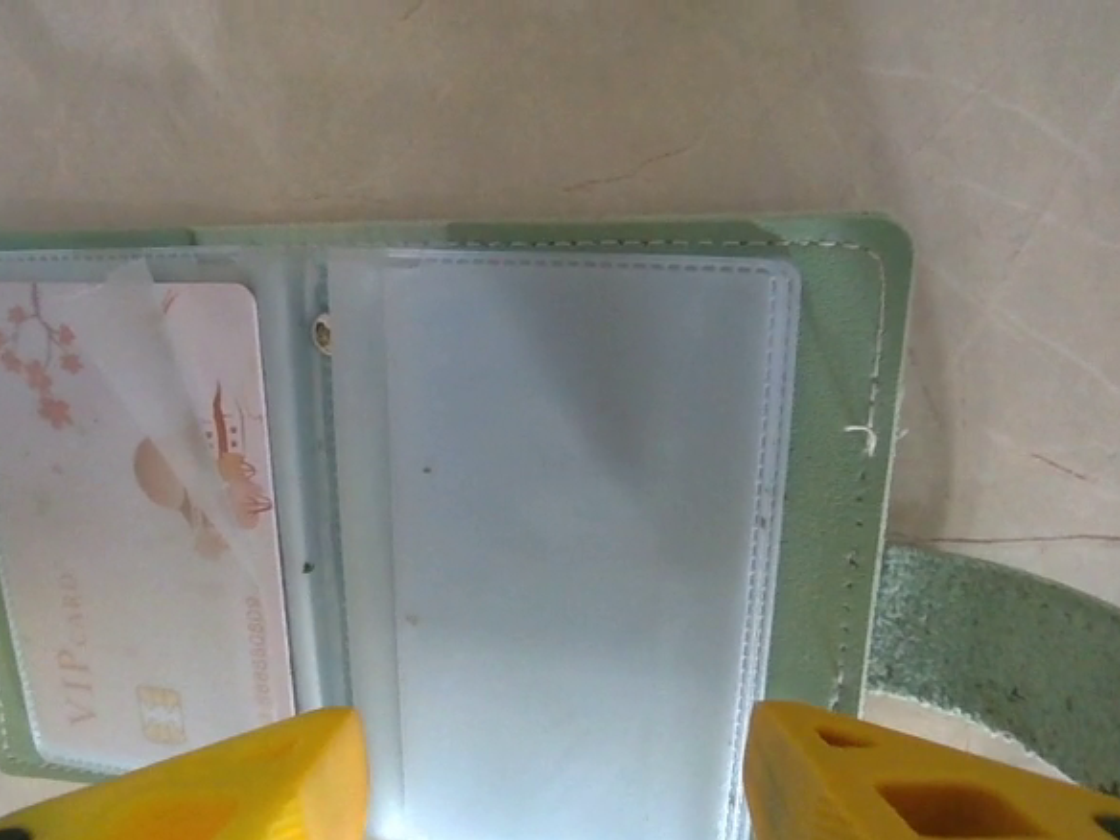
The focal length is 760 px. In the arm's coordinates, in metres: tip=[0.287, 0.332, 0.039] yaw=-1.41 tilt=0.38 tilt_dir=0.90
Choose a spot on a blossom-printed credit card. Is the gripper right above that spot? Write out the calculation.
Blossom-printed credit card: at (129, 555)
Going straight down, the gripper lands at: (585, 681)
Offset right in the image ≈ -0.078 m
Offset up in the image ≈ 0.015 m
Image right, in the arm's axes = (cos(yaw), sin(yaw)) = (cos(-1.41), sin(-1.41)) = (0.160, -0.987)
Image up, in the arm's axes = (-sin(yaw), cos(yaw)) = (0.987, 0.160)
Move = offset right * image right + offset up * image up = -0.078 * (0.160, -0.987) + 0.015 * (0.987, 0.160) = (0.002, 0.079) m
New position = tip + move = (0.287, 0.332) + (0.002, 0.079) = (0.289, 0.411) m
Length of the move = sqrt(0.002^2 + 0.079^2) = 0.079 m
Lined up (within 0.02 m)? 0.079 >= 0.02, so no
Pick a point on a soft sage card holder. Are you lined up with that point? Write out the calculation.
Soft sage card holder: at (837, 480)
Going straight down, the gripper lands at: (585, 681)
Offset right in the image ≈ 0.032 m
Offset up in the image ≈ 0.031 m
Image right, in the arm's axes = (cos(yaw), sin(yaw)) = (cos(-1.41), sin(-1.41)) = (0.160, -0.987)
Image up, in the arm's axes = (-sin(yaw), cos(yaw)) = (0.987, 0.160)
Move = offset right * image right + offset up * image up = 0.032 * (0.160, -0.987) + 0.031 * (0.987, 0.160) = (0.036, -0.027) m
New position = tip + move = (0.287, 0.332) + (0.036, -0.027) = (0.323, 0.305) m
Length of the move = sqrt(0.036^2 + (-0.027)^2) = 0.045 m
Lined up (within 0.02 m)? 0.045 >= 0.02, so no
